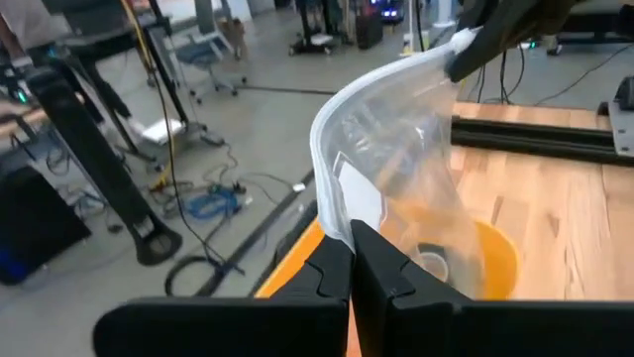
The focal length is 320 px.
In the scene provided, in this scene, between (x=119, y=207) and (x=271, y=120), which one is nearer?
(x=119, y=207)

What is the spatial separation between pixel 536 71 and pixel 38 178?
373.6 centimetres

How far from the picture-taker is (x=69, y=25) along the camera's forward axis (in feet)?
6.32

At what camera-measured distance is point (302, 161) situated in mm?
2328

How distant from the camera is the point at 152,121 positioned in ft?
9.59

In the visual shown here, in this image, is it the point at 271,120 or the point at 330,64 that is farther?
the point at 330,64

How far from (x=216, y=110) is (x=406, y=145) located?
3543 mm

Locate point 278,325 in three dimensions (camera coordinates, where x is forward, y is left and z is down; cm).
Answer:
(3.4, 0.4, 1.5)

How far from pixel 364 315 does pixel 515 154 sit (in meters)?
0.58

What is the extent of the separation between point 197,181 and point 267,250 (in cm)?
96.5

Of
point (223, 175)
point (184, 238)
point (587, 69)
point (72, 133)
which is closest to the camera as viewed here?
point (72, 133)

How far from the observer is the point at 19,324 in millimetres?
1544

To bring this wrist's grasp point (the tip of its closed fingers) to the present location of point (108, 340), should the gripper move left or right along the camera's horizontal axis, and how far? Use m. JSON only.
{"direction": "left", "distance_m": 0.033}

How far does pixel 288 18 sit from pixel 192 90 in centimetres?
259.1

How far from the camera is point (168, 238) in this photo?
1.79 metres

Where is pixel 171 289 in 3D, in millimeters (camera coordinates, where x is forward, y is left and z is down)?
(1570, 726, 528)

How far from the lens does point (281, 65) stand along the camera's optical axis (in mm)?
4220

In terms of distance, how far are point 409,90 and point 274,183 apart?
6.633 ft

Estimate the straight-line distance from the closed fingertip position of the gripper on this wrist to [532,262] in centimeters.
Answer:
38.3

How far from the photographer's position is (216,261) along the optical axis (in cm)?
166.7

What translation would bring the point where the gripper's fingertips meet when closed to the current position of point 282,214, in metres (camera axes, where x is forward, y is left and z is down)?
(1.787, 0.226, 0.175)

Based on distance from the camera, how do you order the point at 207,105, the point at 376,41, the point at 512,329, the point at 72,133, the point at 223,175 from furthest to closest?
1. the point at 376,41
2. the point at 207,105
3. the point at 223,175
4. the point at 72,133
5. the point at 512,329

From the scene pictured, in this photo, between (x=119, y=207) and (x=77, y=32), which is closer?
(x=119, y=207)

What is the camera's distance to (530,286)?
366 mm

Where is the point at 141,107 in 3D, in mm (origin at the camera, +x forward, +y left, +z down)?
(3030, 1694, -703)

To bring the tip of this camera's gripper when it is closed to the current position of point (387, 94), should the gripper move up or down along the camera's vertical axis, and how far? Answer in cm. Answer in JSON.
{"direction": "up", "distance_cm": 5.9}

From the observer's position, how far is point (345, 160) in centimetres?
12.8
